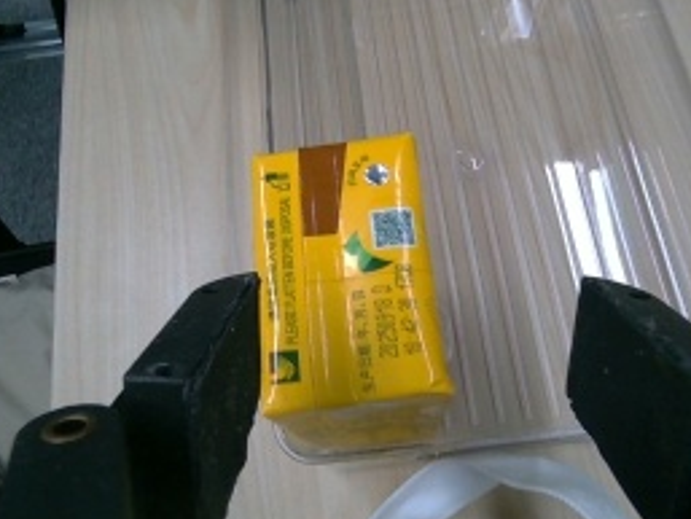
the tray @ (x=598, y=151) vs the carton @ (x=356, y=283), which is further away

The tray lies farther out.

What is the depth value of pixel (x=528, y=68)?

I'd say 28.3 centimeters.

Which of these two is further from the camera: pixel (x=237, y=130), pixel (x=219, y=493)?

I'd go with pixel (x=237, y=130).

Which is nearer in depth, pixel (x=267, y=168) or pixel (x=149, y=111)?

Pixel (x=267, y=168) is closer.

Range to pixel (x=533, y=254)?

24.6 centimeters or so.

